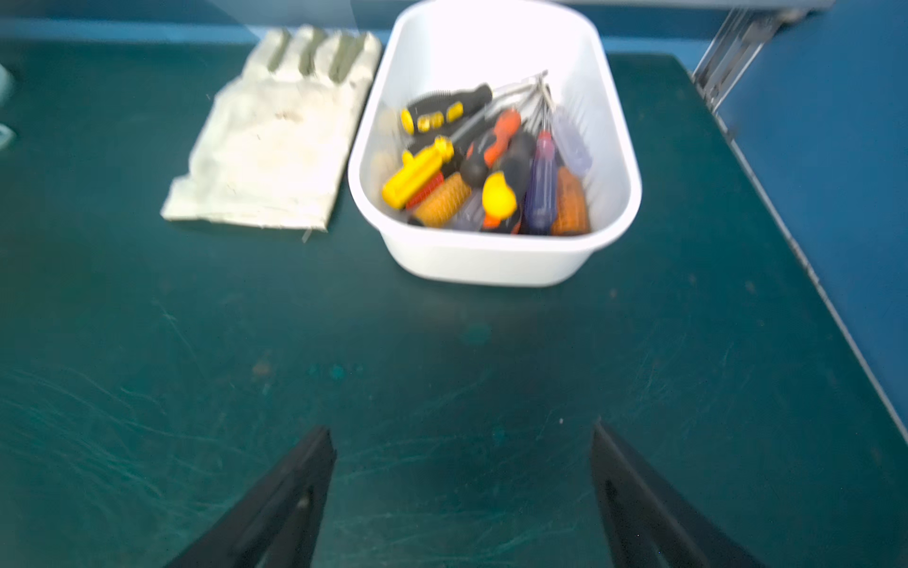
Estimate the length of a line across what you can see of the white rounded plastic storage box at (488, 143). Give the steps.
Physical size ≈ 17.3 cm
Opposite edges: (354, 143), (630, 143)
Size in the image = 630 - 354 = 276 px
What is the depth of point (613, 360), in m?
0.200
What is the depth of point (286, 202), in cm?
24.8
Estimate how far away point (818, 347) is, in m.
0.207
